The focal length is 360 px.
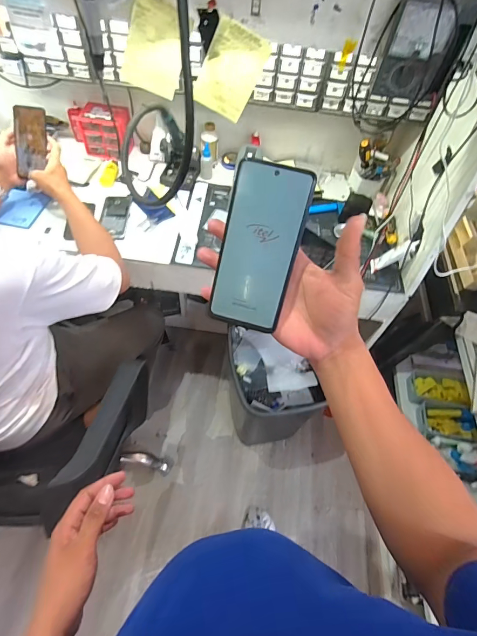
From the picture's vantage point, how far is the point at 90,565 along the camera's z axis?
0.373 m

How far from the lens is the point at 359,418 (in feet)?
1.209

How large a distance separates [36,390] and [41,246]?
1.189 ft

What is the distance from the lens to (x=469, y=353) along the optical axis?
1042mm

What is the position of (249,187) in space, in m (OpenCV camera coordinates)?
(0.010, -0.123, 0.337)

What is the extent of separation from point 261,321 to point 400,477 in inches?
7.99

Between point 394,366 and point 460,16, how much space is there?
1009mm

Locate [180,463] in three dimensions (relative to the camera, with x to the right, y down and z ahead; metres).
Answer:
(-0.226, 0.566, 1.399)

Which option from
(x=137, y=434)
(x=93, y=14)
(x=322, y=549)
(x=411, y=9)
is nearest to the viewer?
(x=411, y=9)

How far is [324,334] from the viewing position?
373 millimetres

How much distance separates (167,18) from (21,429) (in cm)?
88.3

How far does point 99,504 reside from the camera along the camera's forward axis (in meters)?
0.402

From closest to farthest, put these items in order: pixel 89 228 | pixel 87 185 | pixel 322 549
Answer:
pixel 89 228, pixel 87 185, pixel 322 549

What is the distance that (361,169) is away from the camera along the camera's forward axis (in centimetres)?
106.6

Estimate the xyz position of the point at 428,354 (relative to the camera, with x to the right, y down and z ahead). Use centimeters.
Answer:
(74.8, 14.2, 142.0)

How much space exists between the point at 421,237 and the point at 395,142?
430mm

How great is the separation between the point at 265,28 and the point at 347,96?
327 mm

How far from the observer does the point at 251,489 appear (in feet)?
4.562

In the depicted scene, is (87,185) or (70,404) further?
(87,185)

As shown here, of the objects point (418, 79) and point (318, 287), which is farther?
point (418, 79)

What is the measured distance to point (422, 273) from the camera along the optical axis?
858mm

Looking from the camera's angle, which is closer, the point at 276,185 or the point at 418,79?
the point at 276,185

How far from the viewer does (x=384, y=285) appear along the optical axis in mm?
918
